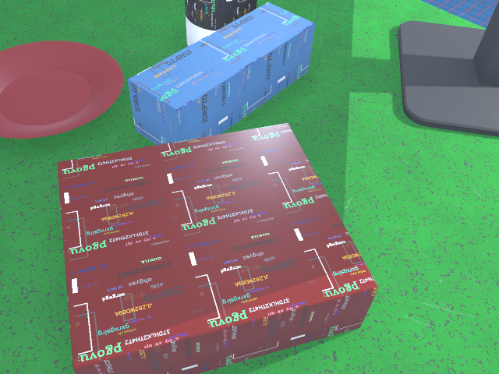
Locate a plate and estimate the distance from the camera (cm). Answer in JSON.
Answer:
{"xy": [54, 87], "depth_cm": 55.8}

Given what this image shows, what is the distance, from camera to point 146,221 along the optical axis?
36.6cm

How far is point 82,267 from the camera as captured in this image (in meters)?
0.337

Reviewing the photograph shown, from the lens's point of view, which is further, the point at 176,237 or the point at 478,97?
the point at 478,97

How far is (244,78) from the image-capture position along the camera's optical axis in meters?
0.504

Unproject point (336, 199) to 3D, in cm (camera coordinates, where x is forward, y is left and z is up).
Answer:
(47.2, -8.3, -1.1)

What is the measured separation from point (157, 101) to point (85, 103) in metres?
0.126

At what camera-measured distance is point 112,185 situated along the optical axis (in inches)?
15.30

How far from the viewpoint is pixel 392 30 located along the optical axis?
0.686 m

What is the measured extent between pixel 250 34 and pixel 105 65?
172 millimetres

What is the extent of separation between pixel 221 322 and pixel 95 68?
0.377 m

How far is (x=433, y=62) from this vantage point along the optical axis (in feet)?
2.032

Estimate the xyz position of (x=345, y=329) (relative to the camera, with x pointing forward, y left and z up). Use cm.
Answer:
(37.6, -7.3, -10.8)

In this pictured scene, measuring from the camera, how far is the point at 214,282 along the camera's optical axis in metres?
0.335

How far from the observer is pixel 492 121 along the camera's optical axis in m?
0.546

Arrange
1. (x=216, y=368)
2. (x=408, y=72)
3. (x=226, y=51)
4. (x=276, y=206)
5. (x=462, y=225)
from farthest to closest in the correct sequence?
(x=408, y=72), (x=226, y=51), (x=462, y=225), (x=276, y=206), (x=216, y=368)

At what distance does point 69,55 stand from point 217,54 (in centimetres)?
19.8

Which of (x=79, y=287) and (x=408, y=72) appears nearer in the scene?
(x=79, y=287)
